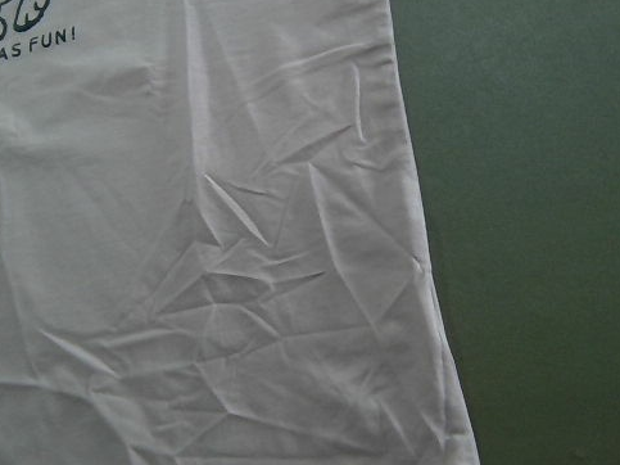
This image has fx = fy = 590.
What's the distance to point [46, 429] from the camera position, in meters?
approximately 0.292 m
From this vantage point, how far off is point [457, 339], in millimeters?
approximately 260 mm
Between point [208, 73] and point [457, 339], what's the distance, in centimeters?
approximately 19.1 cm
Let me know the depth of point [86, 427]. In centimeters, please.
approximately 28.7 cm
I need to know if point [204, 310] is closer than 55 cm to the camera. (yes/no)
yes
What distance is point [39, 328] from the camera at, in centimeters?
approximately 30.8 cm
